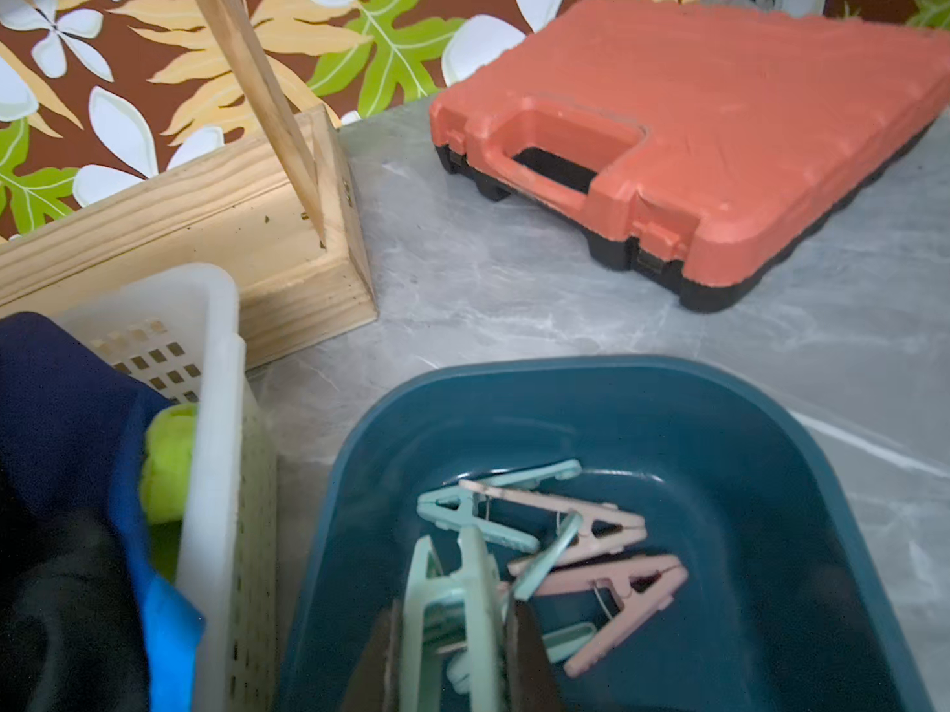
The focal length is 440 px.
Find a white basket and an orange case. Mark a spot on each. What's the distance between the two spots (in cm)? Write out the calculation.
White basket: at (160, 327), depth ≈ 22.0 cm
Orange case: at (730, 117), depth ≈ 23.8 cm
Gap in the image plane ≈ 32.0 cm
Depth gap = 23.8 − 22.0 = 1.8 cm
Distance = √(gap in the image plane² + depth gap²) = √(32.0² + 1.8²) = 32.1 cm
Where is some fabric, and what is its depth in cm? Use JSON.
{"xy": [61, 413], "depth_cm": 14.9}
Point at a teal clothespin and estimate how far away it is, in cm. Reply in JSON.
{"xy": [445, 505], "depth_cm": 21.2}
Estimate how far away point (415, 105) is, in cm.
48.4
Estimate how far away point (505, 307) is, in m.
0.285
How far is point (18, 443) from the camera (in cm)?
13.5
